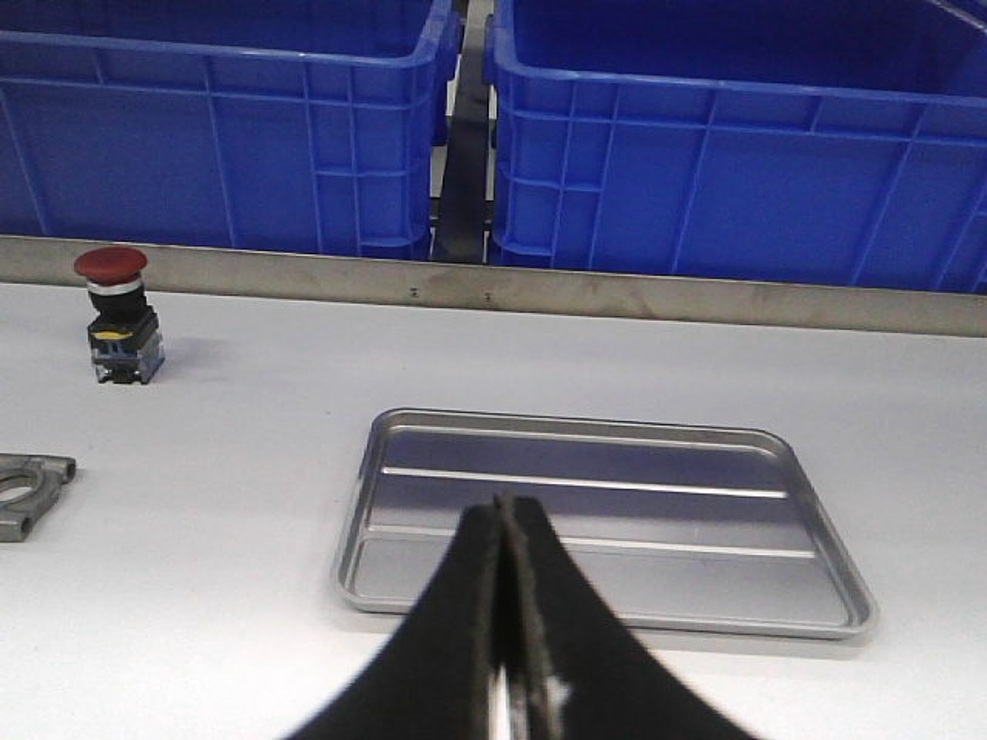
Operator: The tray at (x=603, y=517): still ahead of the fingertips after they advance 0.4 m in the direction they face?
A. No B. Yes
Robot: A. No
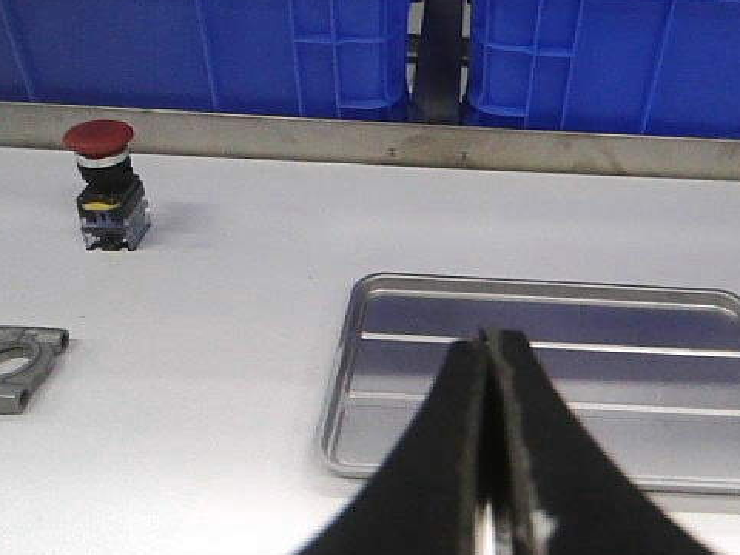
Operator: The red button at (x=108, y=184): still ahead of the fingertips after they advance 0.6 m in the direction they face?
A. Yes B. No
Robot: B. No
